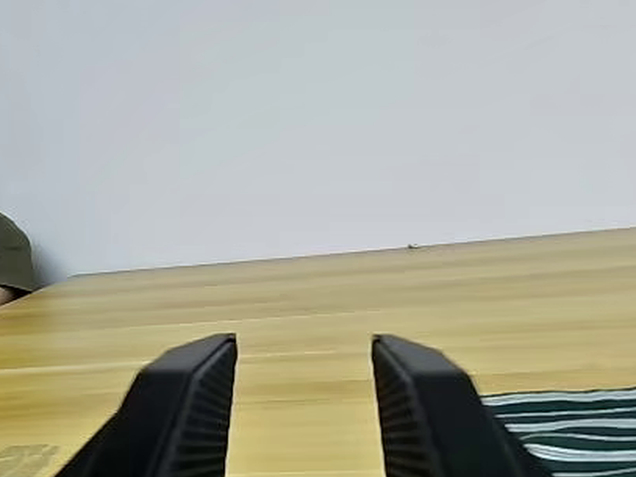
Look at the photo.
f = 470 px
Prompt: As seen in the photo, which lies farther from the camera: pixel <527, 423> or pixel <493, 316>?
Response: Pixel <493, 316> is further away.

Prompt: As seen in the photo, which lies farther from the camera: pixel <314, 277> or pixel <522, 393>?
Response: Pixel <314, 277> is further away.

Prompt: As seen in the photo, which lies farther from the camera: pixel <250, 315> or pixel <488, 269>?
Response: Pixel <488, 269> is further away.

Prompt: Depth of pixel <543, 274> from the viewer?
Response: Somewhere near 62.8 centimetres.

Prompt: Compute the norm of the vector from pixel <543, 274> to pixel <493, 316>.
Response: 16.7 centimetres

